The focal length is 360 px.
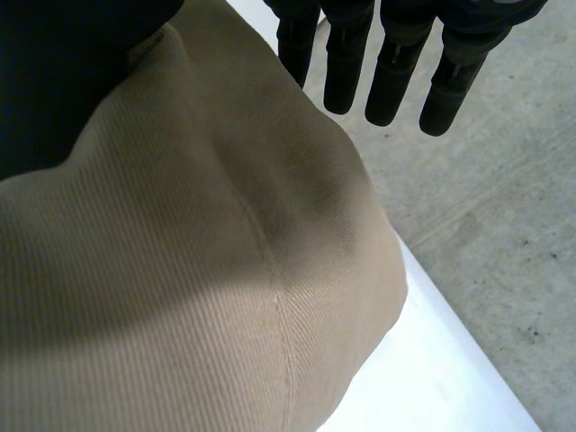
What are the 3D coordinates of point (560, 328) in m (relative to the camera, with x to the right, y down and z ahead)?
(0.394, 0.165, 0.503)

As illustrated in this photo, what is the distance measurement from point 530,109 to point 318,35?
1.678 feet

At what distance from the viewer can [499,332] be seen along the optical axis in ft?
1.778

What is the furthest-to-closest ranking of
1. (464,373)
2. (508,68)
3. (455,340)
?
1. (508,68)
2. (455,340)
3. (464,373)

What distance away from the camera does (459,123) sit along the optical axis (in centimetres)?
64.1

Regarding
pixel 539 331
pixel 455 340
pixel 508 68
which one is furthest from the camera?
pixel 508 68

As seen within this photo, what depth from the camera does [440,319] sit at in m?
0.435

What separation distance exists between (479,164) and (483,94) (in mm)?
129

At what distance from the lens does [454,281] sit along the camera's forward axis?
59.2 cm

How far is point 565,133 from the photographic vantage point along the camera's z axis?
0.548m

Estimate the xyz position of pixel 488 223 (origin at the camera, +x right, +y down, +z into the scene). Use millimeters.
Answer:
(336, 17, 582)

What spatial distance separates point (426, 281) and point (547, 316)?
17.4cm

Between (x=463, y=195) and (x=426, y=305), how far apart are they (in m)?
0.276

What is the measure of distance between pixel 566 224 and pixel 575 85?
0.223 metres

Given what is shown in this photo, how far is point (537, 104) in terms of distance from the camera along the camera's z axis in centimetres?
57.7

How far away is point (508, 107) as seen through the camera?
0.601 m

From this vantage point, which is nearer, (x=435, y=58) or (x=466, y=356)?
(x=466, y=356)

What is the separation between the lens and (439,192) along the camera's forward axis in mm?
637

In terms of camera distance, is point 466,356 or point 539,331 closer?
point 466,356

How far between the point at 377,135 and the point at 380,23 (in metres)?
0.265

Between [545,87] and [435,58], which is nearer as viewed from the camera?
[545,87]

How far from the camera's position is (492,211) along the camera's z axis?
1.910ft

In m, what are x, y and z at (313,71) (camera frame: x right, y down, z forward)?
(0.070, -0.344, 0.859)
